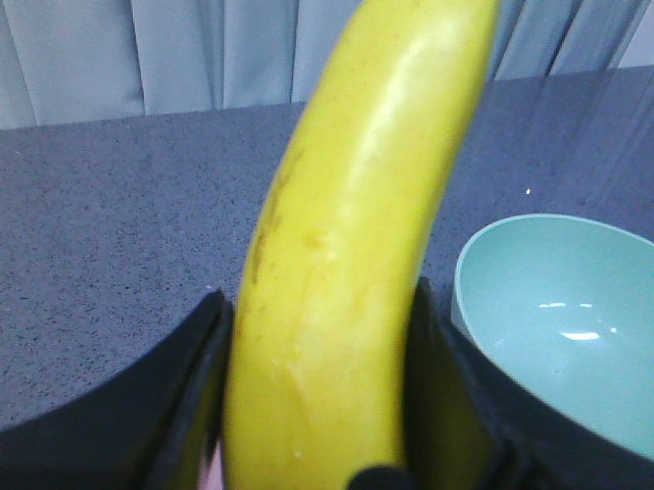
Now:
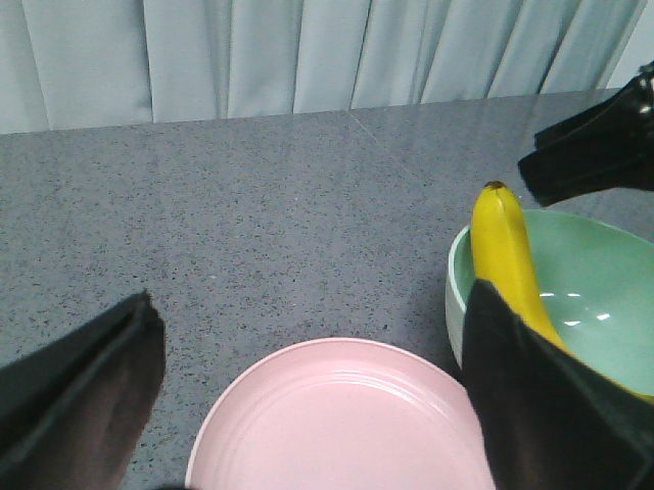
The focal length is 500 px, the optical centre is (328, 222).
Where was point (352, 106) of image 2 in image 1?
hidden
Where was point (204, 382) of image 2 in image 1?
hidden
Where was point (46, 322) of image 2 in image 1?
[35, 339]
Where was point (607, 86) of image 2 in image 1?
[619, 66]
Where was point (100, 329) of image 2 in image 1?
on the gripper
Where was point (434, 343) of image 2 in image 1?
hidden
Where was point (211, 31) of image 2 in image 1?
[203, 18]
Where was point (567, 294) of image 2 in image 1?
[580, 304]
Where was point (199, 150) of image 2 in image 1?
[194, 145]
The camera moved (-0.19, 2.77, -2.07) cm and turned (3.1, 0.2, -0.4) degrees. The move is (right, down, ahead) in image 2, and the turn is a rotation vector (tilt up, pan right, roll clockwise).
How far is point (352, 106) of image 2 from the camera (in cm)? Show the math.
Match in image 1: hidden, so can't triangulate
Estimated depth: about 75.6 cm
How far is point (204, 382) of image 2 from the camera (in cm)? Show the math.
Match in image 1: hidden, so can't triangulate
Estimated depth: about 35.1 cm
